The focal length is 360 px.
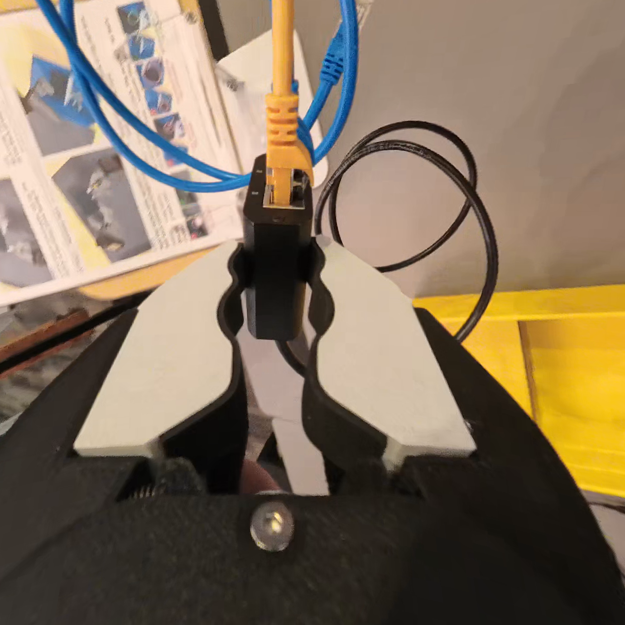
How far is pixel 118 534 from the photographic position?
4.9cm

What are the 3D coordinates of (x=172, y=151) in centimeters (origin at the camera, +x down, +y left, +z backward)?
(-9.0, 7.9, -18.6)

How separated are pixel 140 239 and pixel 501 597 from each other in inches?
17.44

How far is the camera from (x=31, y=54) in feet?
1.051

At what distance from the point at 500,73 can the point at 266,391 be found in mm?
687

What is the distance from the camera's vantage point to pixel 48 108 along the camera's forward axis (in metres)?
0.339

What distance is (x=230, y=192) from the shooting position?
414mm

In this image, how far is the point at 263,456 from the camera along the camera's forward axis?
1.134 metres

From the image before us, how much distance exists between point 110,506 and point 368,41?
0.539 m

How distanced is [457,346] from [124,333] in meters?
0.076

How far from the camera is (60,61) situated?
0.330m

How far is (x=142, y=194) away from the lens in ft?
1.293

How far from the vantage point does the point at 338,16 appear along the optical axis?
1.417 feet

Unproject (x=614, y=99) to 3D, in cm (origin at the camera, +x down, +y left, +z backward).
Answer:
(-21.4, -29.3, -37.2)

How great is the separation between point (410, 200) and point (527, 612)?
1.649 feet

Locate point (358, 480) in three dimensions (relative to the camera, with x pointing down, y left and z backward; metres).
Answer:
(0.026, -0.006, -0.062)

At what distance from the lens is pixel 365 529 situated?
53 millimetres
